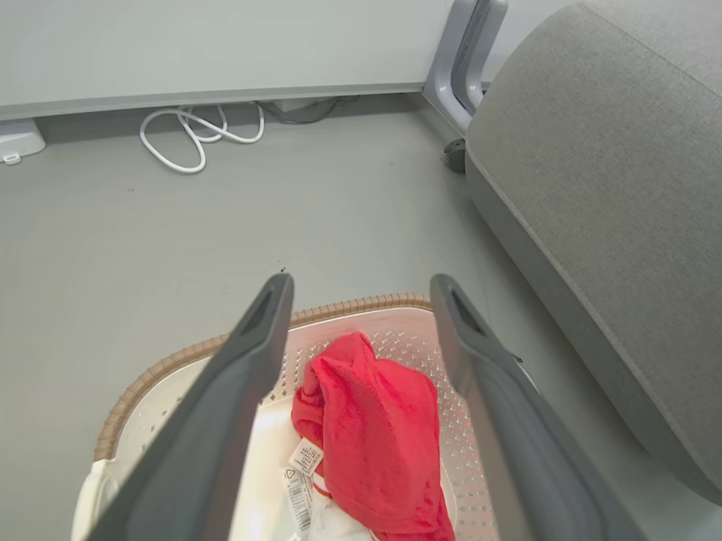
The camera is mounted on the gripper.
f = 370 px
**Question:** Estimate how far the spot at (704,128) lies from the spot at (434,112) in the physical scene. Use millimeters.
**Answer:** Around 577 millimetres

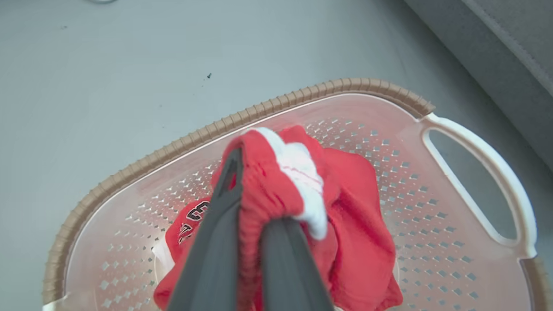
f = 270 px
**Question:** Estimate how far the spot at (131,59) lies from the spot at (24,116) in the physical scene. Use millimeters.
**Answer:** Around 162 millimetres

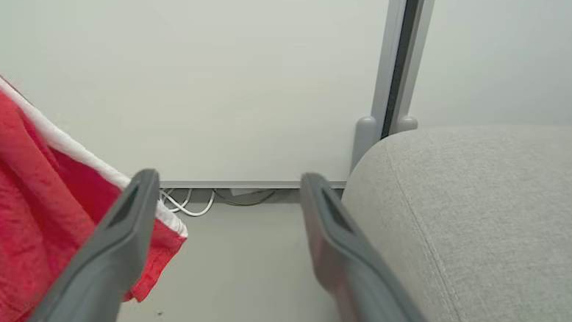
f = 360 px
**Question:** Estimate how far the spot at (371,207) lies from the spot at (34,187) in the physical scene. Use millimeters.
**Answer:** Around 333 millimetres

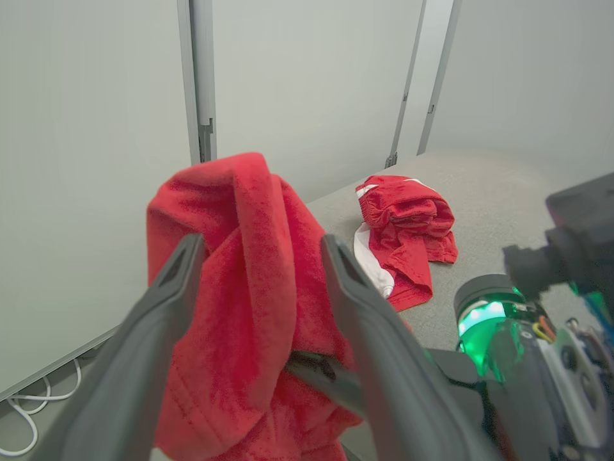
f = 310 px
**Question:** Estimate how far the spot at (84,16) lies from the spot at (228,405) in the physical scene. Use millimeters.
**Answer:** Around 587 millimetres

